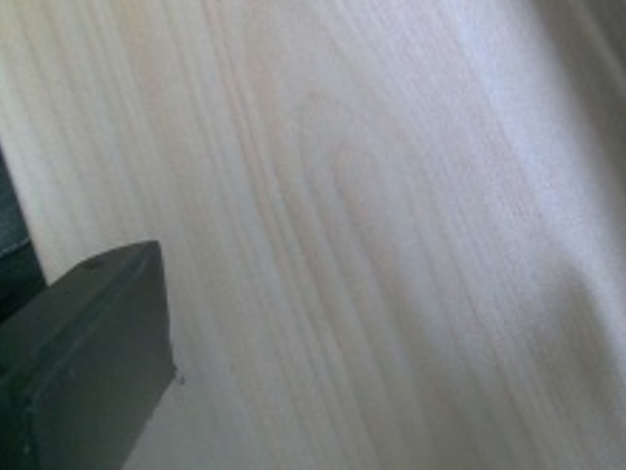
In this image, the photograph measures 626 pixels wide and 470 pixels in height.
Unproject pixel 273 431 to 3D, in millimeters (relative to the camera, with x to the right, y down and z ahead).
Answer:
(-8, 42, 134)

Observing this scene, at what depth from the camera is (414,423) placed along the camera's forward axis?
0.130 meters

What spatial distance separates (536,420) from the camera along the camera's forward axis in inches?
4.97

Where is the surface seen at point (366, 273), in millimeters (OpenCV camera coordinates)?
(12, 8, 135)

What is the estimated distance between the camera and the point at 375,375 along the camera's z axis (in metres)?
0.133

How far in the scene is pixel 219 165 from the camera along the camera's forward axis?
0.469 ft

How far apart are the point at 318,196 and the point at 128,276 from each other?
5.9 cm

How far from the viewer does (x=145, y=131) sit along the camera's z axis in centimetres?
14.7

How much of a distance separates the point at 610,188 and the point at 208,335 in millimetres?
94

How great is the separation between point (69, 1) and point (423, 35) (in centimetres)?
8.5

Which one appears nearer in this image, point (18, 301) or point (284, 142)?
point (284, 142)

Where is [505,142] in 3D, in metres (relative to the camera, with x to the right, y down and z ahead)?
(0.043, -0.021, 0.133)

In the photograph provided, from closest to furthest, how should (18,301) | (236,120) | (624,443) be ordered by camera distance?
(624,443) → (236,120) → (18,301)

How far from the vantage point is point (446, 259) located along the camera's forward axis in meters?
0.133

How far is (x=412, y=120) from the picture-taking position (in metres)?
0.137

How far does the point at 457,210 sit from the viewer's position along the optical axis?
13.3 cm

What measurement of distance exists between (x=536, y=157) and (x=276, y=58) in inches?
2.50

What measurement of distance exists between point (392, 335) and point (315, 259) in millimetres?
24

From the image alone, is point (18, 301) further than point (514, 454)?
Yes

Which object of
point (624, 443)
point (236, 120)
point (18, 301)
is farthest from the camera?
point (18, 301)

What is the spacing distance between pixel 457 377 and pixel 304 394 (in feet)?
0.109

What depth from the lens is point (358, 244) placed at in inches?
5.36

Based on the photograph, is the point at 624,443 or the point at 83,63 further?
the point at 83,63
